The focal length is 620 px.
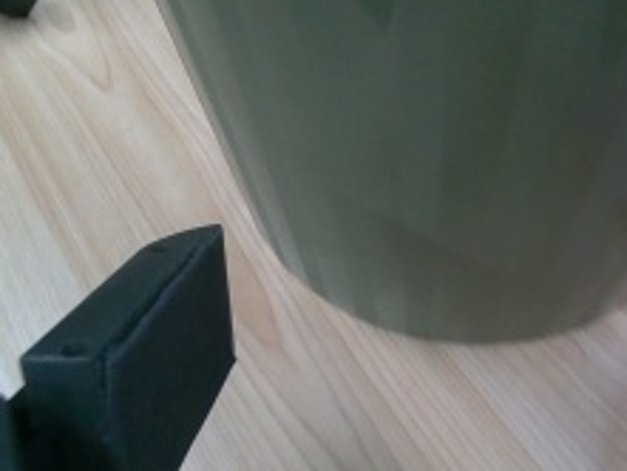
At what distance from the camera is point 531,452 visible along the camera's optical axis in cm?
15.8

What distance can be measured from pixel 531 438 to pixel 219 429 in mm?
83

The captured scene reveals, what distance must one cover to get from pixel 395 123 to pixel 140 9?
22.3 centimetres

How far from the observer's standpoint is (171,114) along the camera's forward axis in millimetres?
251

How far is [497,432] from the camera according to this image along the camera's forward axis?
162 millimetres

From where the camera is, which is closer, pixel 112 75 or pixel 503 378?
pixel 503 378

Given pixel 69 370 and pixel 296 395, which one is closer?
pixel 69 370

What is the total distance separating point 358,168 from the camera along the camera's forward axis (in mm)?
129

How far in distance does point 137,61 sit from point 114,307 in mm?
220

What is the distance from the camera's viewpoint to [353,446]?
6.50 inches

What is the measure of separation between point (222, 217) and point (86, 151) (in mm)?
64

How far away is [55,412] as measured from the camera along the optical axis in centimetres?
6.8

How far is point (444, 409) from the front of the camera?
0.549 ft

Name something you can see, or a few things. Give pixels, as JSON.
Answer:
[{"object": "bin wall", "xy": [455, 86]}]

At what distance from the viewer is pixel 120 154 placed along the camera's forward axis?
0.24 meters

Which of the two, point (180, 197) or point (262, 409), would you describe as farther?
point (180, 197)

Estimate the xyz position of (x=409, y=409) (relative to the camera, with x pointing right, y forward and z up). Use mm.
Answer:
(27, 169, -48)

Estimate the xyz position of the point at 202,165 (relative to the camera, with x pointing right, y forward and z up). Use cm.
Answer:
(-3.9, 23.2, 2.5)
